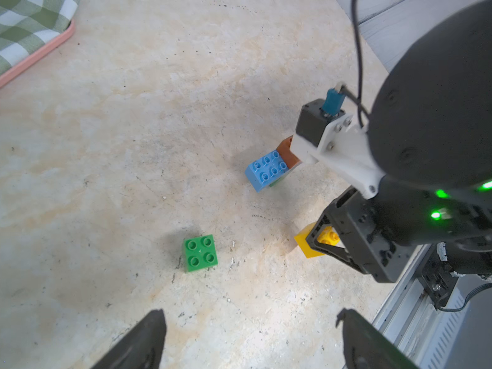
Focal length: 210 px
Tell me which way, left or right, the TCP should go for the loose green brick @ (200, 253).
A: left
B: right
A
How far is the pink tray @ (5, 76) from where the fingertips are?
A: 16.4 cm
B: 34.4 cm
B
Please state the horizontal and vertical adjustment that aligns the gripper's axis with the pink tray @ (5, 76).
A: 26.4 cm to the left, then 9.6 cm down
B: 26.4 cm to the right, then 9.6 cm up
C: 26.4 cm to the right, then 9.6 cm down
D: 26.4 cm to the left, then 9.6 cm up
D
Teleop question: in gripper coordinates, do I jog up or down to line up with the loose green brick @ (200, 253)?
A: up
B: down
B
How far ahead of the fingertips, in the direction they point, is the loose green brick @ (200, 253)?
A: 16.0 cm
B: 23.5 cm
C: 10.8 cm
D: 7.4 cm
C
